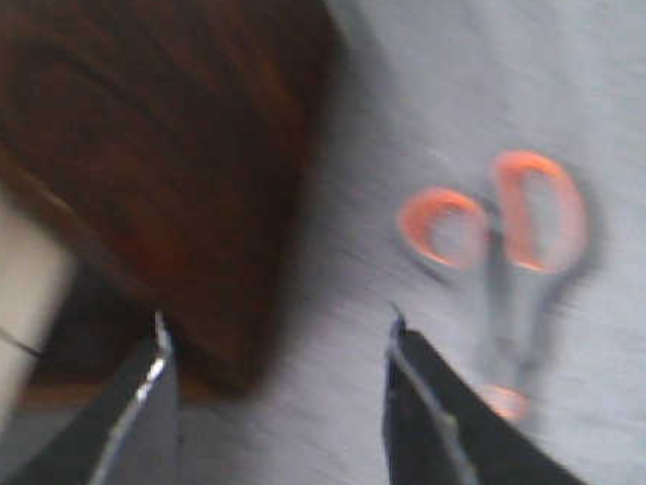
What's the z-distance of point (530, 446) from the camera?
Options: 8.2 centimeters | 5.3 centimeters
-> 8.2 centimeters
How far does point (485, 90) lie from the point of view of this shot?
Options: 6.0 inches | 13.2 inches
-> 13.2 inches
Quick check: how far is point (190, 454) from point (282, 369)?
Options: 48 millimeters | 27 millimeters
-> 48 millimeters
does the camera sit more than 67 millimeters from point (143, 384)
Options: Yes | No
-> Yes
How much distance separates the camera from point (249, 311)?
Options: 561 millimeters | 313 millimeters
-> 313 millimeters
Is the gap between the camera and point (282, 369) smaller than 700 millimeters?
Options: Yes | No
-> Yes
